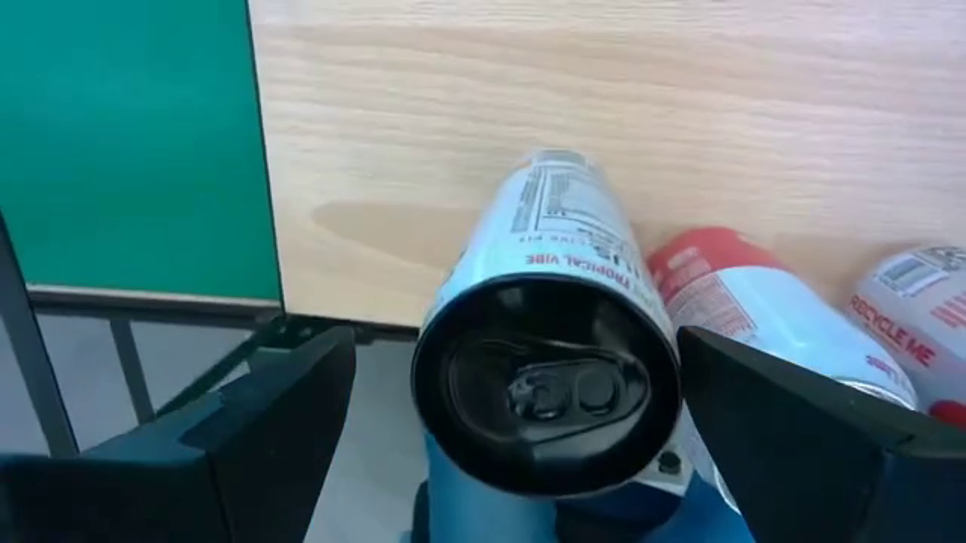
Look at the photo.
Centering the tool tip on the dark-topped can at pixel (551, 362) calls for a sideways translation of 0.3 cm to the right.
